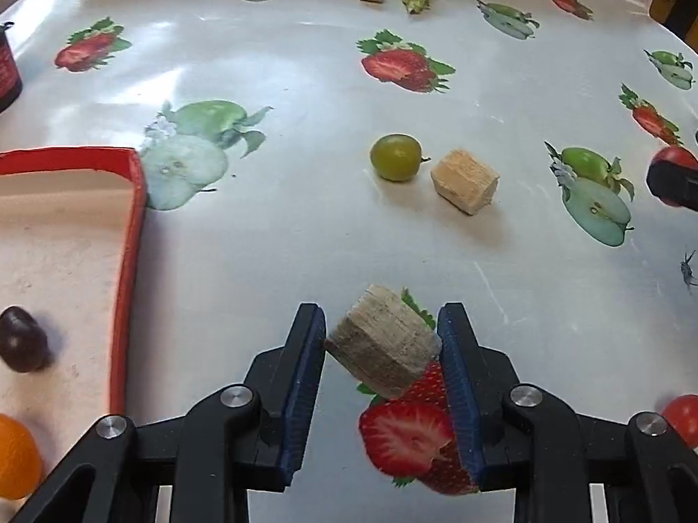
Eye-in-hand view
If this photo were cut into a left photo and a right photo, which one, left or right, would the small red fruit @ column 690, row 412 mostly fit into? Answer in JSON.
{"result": "right"}

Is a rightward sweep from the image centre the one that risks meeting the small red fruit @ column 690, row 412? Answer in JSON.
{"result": "yes"}

